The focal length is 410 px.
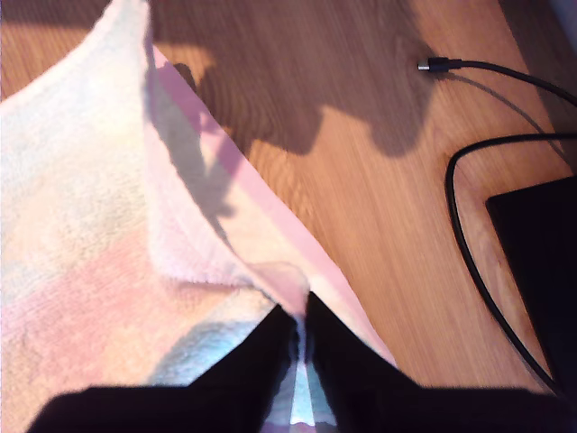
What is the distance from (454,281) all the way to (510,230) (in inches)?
2.03

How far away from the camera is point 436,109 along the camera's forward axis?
0.264m

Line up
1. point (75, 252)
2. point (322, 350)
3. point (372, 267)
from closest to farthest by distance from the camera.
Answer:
point (322, 350) → point (75, 252) → point (372, 267)

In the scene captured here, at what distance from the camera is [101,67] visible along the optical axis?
0.644 feet

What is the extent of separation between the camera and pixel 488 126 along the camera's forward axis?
0.274 meters

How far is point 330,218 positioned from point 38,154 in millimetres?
140

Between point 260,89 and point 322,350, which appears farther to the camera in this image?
point 260,89

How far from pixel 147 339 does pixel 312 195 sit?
0.107 m

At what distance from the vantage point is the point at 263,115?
22.4cm

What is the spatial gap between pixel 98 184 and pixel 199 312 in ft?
0.240

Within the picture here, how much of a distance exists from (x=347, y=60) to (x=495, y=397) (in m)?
0.232

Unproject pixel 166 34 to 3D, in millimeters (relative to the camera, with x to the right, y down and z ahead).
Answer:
(-68, -98, 219)

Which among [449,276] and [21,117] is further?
[449,276]

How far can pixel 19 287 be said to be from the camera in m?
0.166

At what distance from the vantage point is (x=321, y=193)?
222 mm

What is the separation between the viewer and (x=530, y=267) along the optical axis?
0.245 metres

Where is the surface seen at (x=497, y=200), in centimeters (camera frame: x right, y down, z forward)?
(12.5, -1.1, 25.2)

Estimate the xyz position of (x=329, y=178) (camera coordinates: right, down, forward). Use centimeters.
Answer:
(1.9, -2.3, 22.6)

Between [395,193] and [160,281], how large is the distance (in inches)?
5.40

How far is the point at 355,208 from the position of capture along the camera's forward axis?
22.6cm

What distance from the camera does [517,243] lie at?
0.247 metres

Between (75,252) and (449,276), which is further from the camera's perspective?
(449,276)

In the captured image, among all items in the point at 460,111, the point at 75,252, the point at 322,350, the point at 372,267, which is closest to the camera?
the point at 322,350
